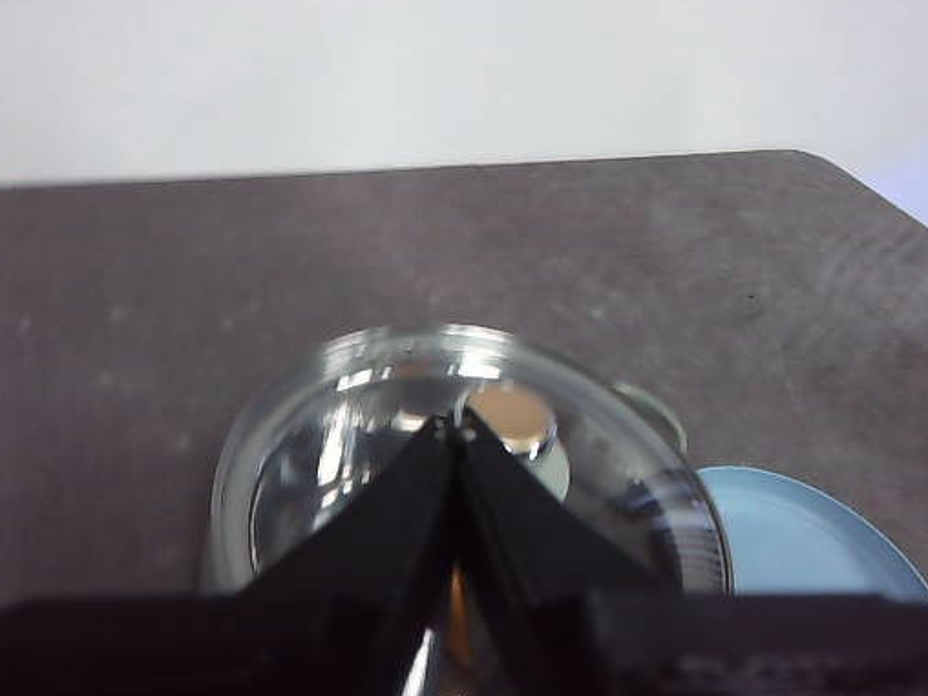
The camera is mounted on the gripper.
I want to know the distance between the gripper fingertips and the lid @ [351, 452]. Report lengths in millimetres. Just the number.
331
